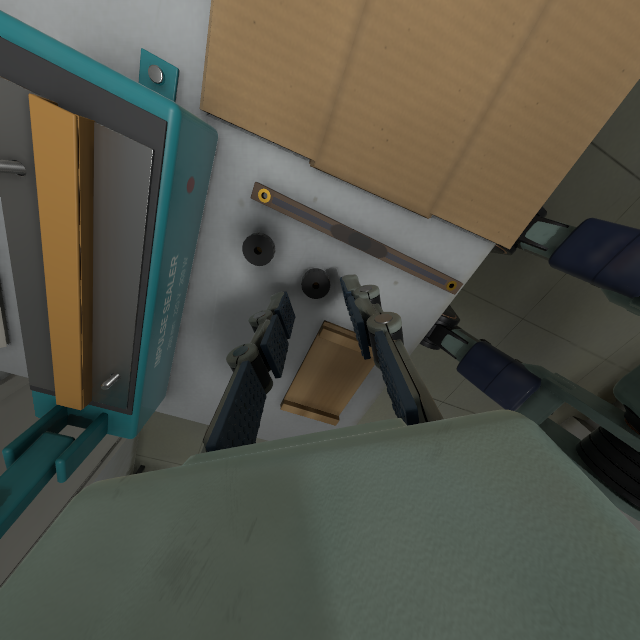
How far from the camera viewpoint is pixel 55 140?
0.118 m

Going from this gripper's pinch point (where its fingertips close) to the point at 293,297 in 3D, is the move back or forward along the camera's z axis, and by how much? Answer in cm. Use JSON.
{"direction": "forward", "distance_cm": 7.4}

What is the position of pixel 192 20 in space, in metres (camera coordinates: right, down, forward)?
(-0.082, -0.193, 0.153)

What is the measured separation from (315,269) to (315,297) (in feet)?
0.083

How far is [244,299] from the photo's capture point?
0.245m

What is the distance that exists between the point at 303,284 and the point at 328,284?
0.074ft

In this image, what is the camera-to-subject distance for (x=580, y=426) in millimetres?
1409

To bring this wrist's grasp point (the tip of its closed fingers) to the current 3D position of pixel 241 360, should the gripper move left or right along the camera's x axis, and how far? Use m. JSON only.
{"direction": "left", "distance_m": 0.035}

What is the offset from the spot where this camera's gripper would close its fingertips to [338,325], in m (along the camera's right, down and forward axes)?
(0.023, 0.014, 0.090)

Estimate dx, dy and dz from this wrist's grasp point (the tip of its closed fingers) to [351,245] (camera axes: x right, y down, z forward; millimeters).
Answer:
(30, -59, 41)

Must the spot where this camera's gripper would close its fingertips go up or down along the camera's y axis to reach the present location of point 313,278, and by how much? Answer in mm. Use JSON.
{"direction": "up", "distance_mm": 29}

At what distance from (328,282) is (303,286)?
23 mm

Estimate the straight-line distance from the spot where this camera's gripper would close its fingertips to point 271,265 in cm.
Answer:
8.6

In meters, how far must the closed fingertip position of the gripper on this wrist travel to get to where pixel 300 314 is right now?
0.086

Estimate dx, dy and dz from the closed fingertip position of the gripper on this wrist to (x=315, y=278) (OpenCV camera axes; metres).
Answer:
(-0.002, -0.029, 0.040)

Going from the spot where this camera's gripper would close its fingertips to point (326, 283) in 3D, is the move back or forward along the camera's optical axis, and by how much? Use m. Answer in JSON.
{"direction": "forward", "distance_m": 0.043}

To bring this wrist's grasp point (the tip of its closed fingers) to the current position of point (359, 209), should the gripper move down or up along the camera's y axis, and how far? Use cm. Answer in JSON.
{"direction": "up", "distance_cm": 8.9}

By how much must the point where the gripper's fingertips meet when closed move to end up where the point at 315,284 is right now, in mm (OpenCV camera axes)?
(-2, -26, 56)

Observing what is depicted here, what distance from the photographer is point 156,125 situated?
4.95 inches

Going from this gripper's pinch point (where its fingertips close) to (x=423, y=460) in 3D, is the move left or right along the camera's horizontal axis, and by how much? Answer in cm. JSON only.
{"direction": "right", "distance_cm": 1.9}
